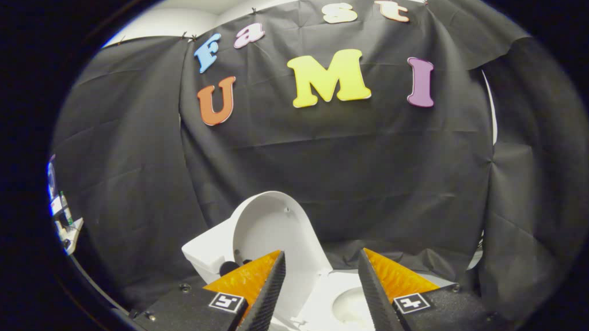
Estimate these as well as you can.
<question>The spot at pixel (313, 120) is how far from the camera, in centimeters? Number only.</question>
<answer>88.3</answer>
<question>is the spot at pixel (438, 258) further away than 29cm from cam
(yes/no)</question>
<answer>yes</answer>
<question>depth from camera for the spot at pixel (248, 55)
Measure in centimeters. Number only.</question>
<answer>87.6</answer>
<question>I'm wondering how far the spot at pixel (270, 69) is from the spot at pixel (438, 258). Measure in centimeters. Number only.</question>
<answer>157.0</answer>
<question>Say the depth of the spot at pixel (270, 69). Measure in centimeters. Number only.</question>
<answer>87.4</answer>
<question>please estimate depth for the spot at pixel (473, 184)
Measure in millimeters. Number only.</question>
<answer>563</answer>
